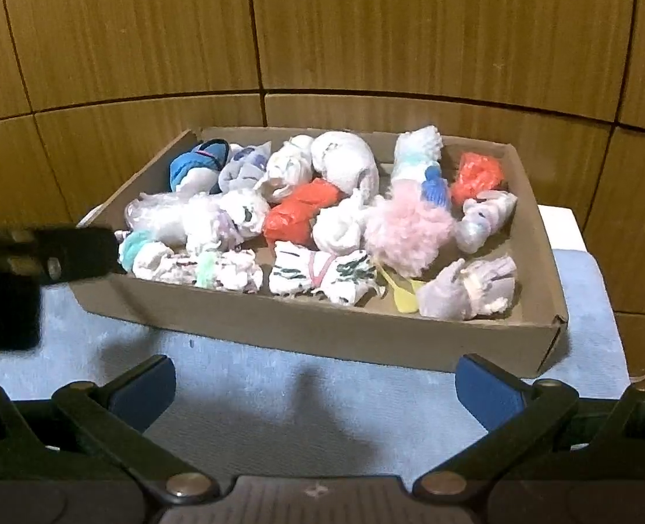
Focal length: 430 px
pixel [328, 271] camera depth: 10.8 inches
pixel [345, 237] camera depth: 11.7 inches
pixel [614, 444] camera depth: 2.3 inches
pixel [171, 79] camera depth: 15.7 inches
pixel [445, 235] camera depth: 10.5 inches
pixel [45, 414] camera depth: 2.9 inches
